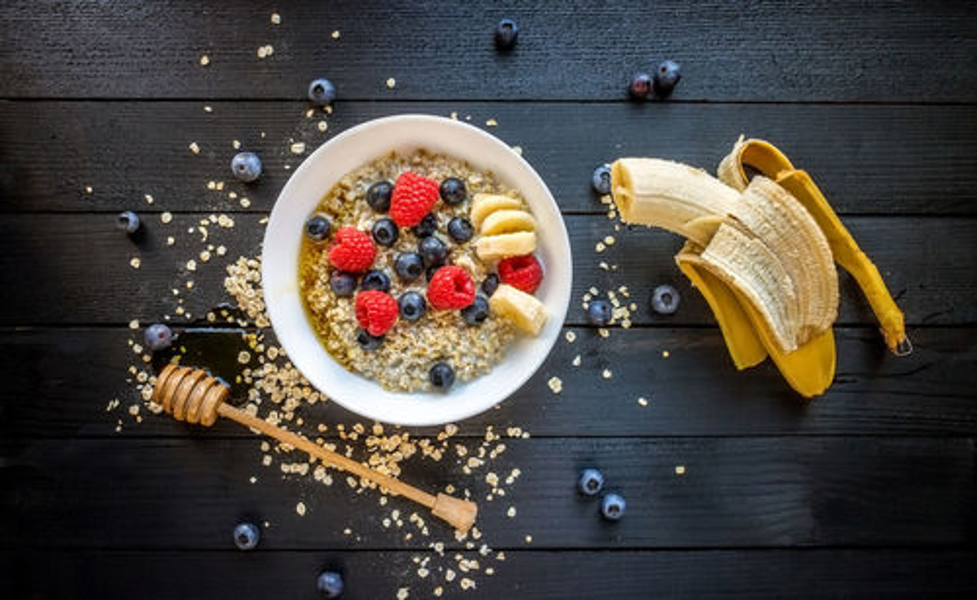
Input: How far does the camera sit from the wooden honey dipper? Use mm. A rough figure will do.
Output: Relative to the camera, the wooden honey dipper sits at a depth of 536 millimetres.
Input: How far does the camera sit from the white ceramic bowl at <313, 194>? Use mm. A rough figure will do.
Output: Relative to the camera, the white ceramic bowl at <313, 194> sits at a depth of 514 millimetres.
Input: How far does the camera sit from the breakfast bowl of oatmeal at <415, 268>? Use mm. A rough figure will do.
Output: Relative to the camera, the breakfast bowl of oatmeal at <415, 268> sits at a depth of 507 millimetres.
Input: How far does the camera sit from pixel <964, 67>? Use mm. A rough figure will do.
Output: Relative to the camera, pixel <964, 67> sits at a depth of 573 millimetres.
Input: How far does the camera sit from the banana slice at <505, 245>? Use mm. A rough figure will do.
Output: Relative to the camera, the banana slice at <505, 245> sits at a depth of 497 millimetres.
